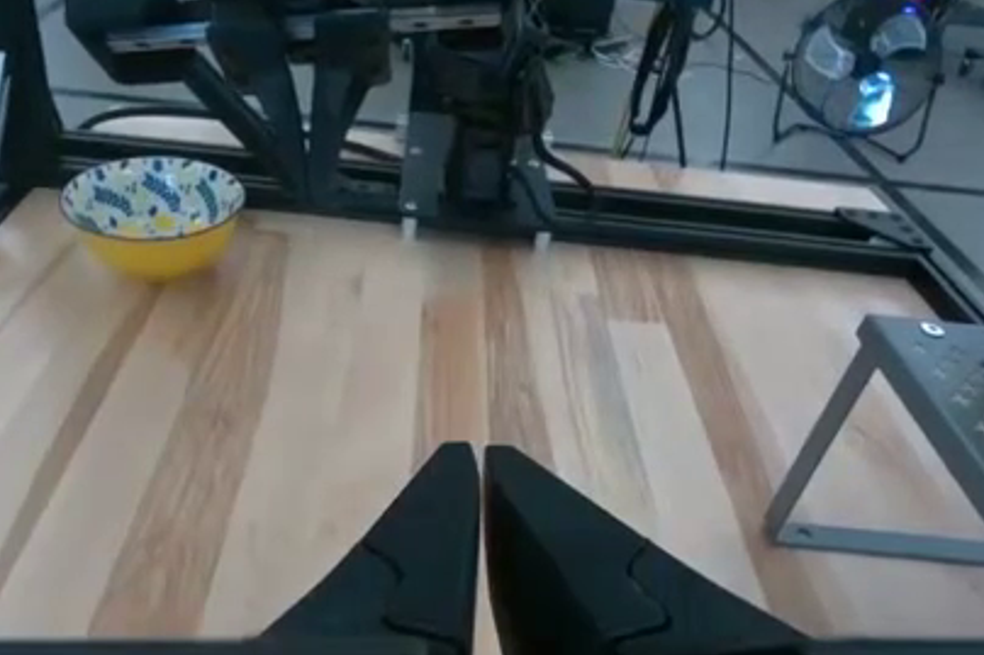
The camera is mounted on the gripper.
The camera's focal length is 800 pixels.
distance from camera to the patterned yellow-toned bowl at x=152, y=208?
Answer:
57.7 centimeters
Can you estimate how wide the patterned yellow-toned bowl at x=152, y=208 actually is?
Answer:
12.0 centimeters
